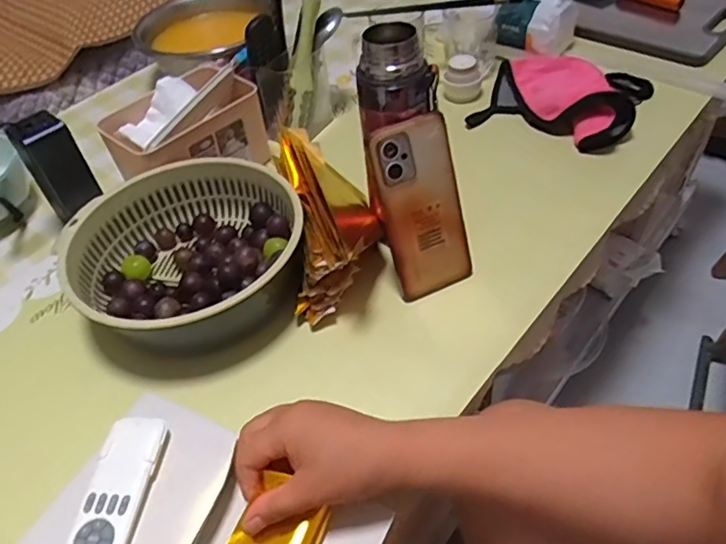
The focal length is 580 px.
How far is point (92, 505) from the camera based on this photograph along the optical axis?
43.2 cm

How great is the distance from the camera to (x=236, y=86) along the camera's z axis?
0.707m

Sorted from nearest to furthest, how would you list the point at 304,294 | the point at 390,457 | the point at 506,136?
the point at 390,457 < the point at 304,294 < the point at 506,136

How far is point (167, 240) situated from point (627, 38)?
69.7cm

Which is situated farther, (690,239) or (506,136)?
(690,239)

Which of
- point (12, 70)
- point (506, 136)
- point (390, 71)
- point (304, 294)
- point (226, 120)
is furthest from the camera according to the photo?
point (12, 70)

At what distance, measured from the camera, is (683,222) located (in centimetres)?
118.8

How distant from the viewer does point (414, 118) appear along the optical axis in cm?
48.3

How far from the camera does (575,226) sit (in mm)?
732

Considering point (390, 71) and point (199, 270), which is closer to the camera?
point (390, 71)

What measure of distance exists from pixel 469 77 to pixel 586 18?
0.741 feet

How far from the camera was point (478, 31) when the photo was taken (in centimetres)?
80.7

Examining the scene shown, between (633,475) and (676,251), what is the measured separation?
0.998 meters

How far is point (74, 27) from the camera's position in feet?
4.300

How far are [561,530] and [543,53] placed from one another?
2.107ft

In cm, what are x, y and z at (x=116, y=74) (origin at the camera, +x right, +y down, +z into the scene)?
(-58.8, -47.2, 137.5)

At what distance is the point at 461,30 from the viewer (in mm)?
816

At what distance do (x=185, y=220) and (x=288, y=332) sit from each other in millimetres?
199

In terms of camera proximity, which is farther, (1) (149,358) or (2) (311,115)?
(2) (311,115)

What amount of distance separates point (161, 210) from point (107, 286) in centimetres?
10.3

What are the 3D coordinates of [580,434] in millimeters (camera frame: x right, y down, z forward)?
(147, 110, 390)

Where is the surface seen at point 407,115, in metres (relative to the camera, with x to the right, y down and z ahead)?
(0.038, -0.133, 0.490)

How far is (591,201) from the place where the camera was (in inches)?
28.00
